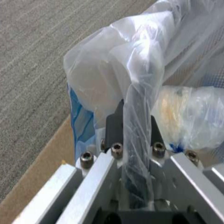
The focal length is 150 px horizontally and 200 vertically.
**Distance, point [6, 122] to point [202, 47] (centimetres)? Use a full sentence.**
The real-world distance between point [6, 122] and point [202, 47] is approximately 53 centimetres.

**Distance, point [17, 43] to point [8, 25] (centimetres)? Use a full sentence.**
The real-world distance between point [17, 43] and point [8, 25] is approximately 9 centimetres.

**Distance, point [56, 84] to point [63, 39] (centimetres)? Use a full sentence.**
The real-world distance between point [56, 84] and point [63, 39] is approximately 18 centimetres.

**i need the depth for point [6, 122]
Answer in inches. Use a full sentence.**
Point [6, 122] appears at a camera distance of 18 inches.

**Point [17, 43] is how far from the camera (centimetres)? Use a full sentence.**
Relative to the camera, point [17, 43] sits at a depth of 59 centimetres.

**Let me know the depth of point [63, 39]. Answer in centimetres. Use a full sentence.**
Looking through the camera, point [63, 39] is about 64 centimetres away.

